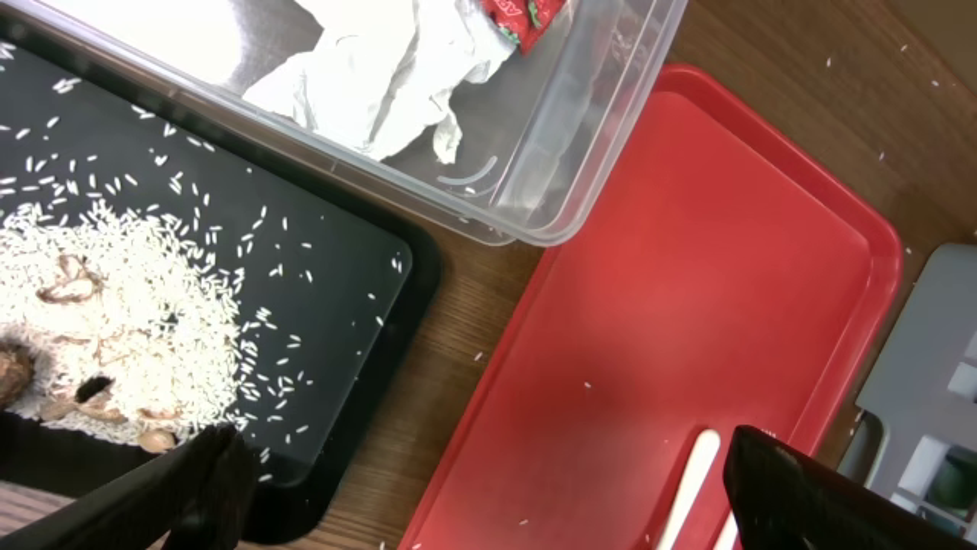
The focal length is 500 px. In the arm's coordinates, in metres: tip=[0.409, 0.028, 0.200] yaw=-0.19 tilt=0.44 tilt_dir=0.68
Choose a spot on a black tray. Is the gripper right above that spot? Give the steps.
Black tray: at (374, 257)
Where the gripper would land: (384, 290)
Offset right in the image ≈ -0.005 m
Offset up in the image ≈ 0.020 m
Image right, in the arm's axes = (cos(yaw), sin(yaw)) = (cos(-0.19), sin(-0.19)) = (0.982, -0.189)
Image up, in the arm's axes = (-sin(yaw), cos(yaw)) = (0.189, 0.982)
Move = offset right · image right + offset up · image up = -0.005 · (0.982, -0.189) + 0.020 · (0.189, 0.982) = (-0.001, 0.021) m
New position = tip + move = (0.409, 0.028) + (-0.001, 0.021) = (0.408, 0.049) m
Distance to move = √((-0.001)² + 0.021²) = 0.021 m
Lined up (within 0.02 m)? 0.021 ≥ 0.02, so no
